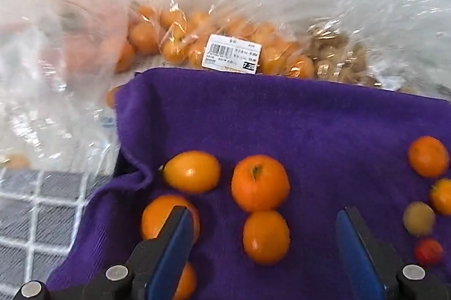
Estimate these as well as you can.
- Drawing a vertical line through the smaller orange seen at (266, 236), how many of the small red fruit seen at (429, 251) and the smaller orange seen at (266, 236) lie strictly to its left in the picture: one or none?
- None
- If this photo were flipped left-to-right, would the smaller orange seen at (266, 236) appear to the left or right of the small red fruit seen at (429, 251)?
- Right
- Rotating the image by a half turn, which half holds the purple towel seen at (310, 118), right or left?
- Left
